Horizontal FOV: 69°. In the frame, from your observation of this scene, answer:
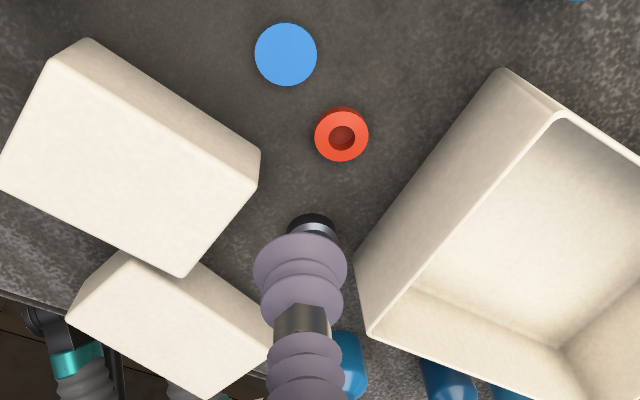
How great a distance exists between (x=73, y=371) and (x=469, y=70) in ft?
2.551

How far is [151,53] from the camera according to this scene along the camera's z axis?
314mm

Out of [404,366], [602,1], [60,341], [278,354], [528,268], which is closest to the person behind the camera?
[278,354]

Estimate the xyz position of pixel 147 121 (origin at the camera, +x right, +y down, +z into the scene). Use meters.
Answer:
(-0.103, -0.047, 0.277)

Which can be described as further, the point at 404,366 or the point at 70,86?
the point at 404,366

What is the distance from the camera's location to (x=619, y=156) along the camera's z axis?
0.372m

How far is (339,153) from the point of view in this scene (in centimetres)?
34.8

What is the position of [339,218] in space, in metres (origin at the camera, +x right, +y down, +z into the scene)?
(0.016, 0.016, 0.393)

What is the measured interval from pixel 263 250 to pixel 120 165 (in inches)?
8.13

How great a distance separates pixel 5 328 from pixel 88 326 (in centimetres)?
110.2

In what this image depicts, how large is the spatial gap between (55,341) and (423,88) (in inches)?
29.87

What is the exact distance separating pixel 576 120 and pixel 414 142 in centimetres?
12.3

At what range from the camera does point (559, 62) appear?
334mm

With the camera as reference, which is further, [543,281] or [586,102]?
[543,281]

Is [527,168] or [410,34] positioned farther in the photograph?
[527,168]

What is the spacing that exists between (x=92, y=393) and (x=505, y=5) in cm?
82.7

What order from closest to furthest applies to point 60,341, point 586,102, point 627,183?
point 586,102, point 627,183, point 60,341

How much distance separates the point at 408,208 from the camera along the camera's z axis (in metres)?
0.356

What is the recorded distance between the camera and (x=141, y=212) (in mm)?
308

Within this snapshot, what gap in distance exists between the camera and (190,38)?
31.0 centimetres

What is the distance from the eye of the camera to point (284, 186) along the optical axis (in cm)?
37.3

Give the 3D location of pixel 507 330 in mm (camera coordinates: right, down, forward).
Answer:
(185, 129, 461)

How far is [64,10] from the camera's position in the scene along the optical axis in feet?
0.973
